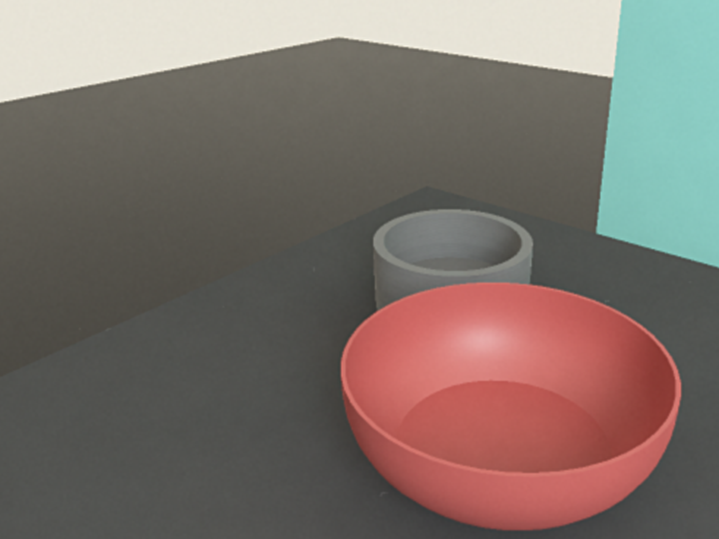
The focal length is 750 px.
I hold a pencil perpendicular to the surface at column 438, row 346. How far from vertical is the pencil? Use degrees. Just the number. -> 59
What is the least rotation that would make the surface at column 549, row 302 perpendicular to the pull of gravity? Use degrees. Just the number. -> 87
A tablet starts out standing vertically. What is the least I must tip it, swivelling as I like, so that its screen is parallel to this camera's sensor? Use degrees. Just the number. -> 27
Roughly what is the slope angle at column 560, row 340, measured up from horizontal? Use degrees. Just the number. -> 66
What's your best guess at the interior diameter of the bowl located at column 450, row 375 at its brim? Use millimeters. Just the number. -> 107
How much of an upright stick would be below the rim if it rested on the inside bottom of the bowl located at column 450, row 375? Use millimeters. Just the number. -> 35
